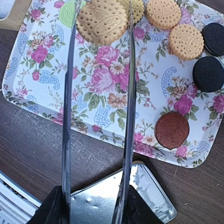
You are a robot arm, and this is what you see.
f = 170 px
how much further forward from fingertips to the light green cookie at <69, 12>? The axial distance from the jaws to the light green cookie at <69, 12> is 6.9 inches.
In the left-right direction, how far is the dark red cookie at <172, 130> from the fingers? Centering the tool tip on the dark red cookie at <172, 130> calls for a sideways translation of 3.6 inches right.
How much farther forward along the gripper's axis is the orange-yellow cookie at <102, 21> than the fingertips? Counting only the direction the gripper points, the orange-yellow cookie at <102, 21> is ahead of the jaw tips by 3.8 inches.
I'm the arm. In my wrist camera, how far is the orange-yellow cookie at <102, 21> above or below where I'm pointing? Aligning the fingers with the orange-yellow cookie at <102, 21>, as seen in the wrist camera, takes a vertical move of 3.7 inches up.
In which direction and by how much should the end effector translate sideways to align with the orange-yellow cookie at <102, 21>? In the left-right direction, the orange-yellow cookie at <102, 21> is displaced from the claw by 0.3 inches right.
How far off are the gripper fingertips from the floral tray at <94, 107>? From the end effector fingertips to the floral tray at <94, 107> it is 5.2 inches.
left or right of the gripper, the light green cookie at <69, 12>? Aligning the TCP with the light green cookie at <69, 12> requires a shift to the left.
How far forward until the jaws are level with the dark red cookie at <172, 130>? To be level with the dark red cookie at <172, 130>, the gripper must still advance 3.6 inches.
